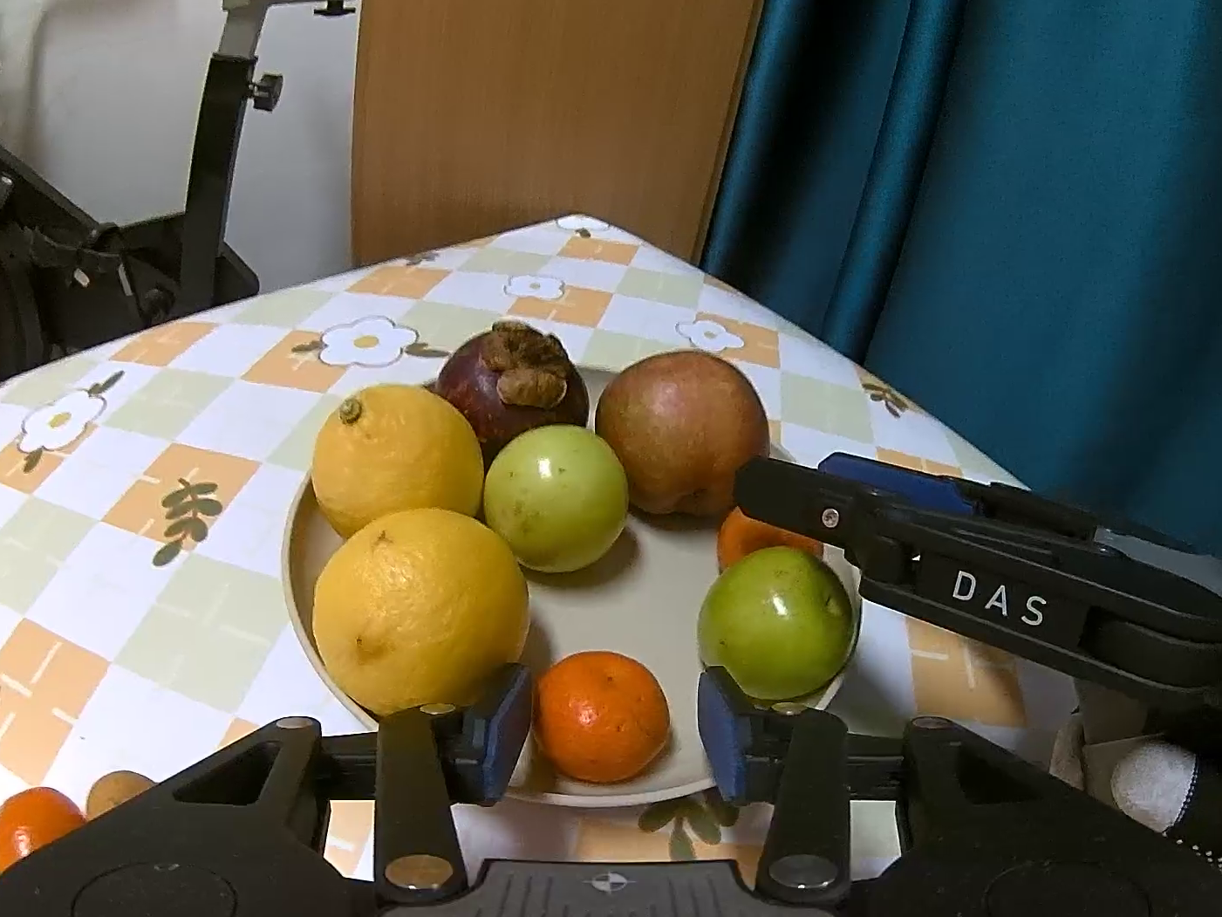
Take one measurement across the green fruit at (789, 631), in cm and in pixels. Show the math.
True span ≈ 4.2 cm
Opposite edges: (716, 580), (841, 668)
Apparent span = sqrt((841 - 716)^2 + (668 - 580)^2) = 153 px
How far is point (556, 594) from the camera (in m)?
0.203
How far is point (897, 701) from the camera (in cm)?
19.7
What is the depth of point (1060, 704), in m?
0.202
